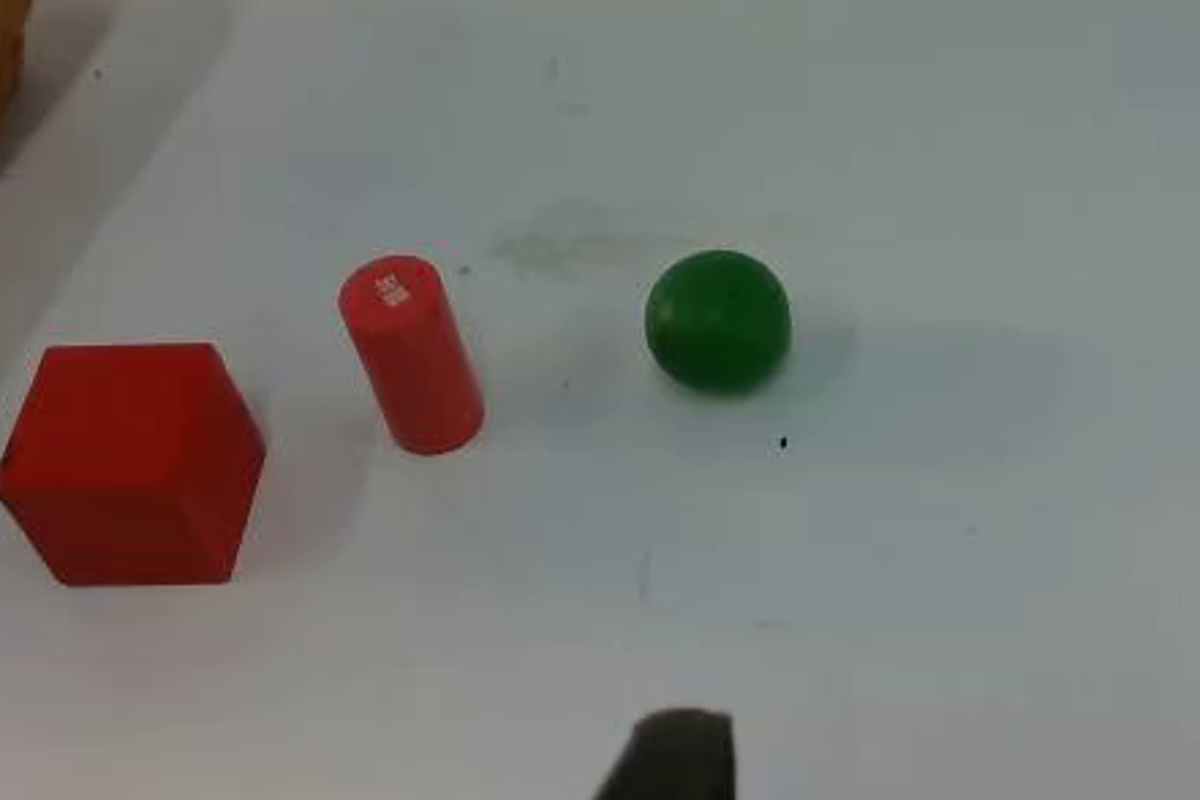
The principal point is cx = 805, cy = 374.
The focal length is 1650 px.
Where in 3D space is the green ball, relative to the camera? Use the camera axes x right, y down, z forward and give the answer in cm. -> (-2.5, -2.0, 49.4)
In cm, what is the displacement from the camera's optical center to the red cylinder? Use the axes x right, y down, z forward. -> (-11.5, -2.0, 46.6)
